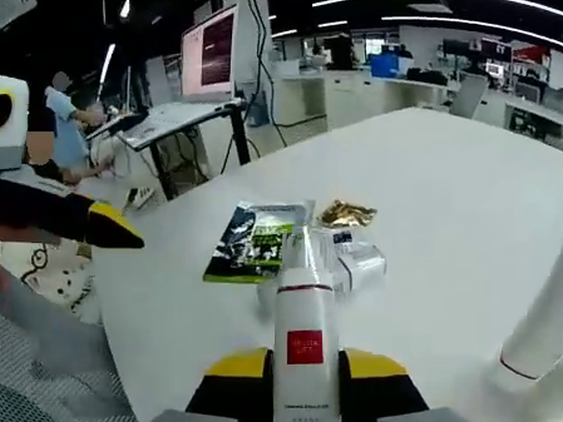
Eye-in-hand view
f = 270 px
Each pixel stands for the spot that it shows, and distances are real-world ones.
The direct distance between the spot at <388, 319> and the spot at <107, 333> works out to 30 centimetres.
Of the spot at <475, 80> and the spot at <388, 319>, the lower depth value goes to the spot at <388, 319>.
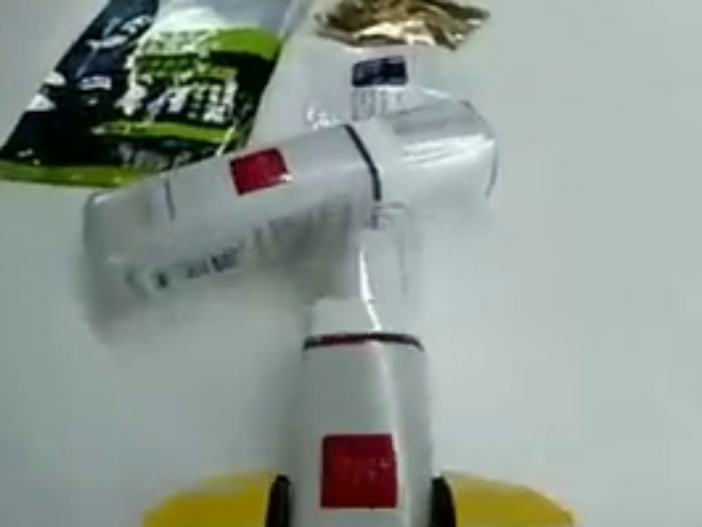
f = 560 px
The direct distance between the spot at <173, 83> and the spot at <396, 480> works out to 19 centimetres.
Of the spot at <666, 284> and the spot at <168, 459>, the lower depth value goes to the spot at <168, 459>.
